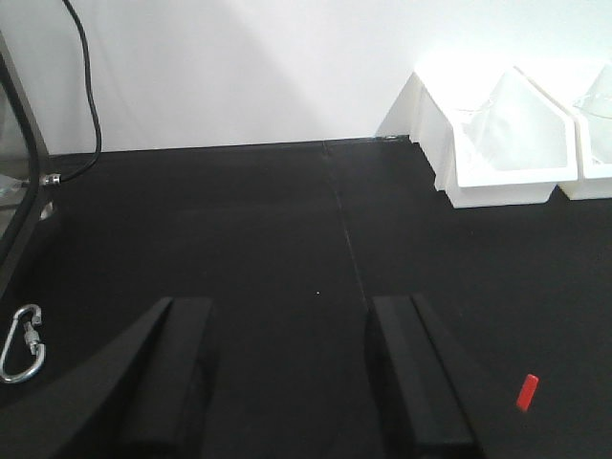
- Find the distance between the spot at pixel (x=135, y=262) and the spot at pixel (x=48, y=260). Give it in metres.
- approx. 0.107 m
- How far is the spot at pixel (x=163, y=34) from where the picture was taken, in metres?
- approx. 0.671 m
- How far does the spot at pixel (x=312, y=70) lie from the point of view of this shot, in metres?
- approx. 0.720 m
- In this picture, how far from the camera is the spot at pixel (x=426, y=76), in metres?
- approx. 0.719 m
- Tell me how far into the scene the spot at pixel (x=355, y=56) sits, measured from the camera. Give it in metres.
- approx. 0.712 m
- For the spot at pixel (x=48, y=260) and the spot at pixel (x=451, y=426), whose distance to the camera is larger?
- the spot at pixel (x=48, y=260)
